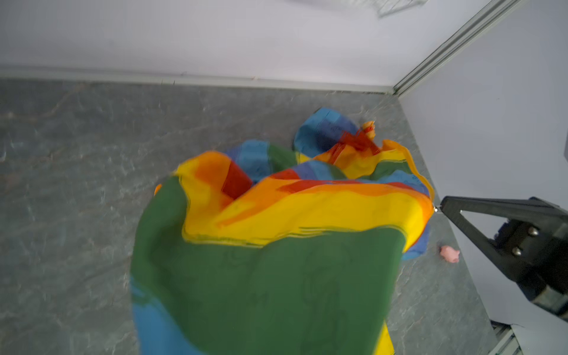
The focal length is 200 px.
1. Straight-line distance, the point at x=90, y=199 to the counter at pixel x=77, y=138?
9.9 cm
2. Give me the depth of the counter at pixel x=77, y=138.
31.9 cm
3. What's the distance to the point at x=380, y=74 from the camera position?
62.5 cm
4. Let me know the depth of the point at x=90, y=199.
30.2 cm
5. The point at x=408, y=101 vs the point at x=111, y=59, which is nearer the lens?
The point at x=111, y=59
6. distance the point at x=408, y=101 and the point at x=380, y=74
14.8 cm
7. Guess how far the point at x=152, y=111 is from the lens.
37.4 cm
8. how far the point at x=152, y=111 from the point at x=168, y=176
12.4 cm
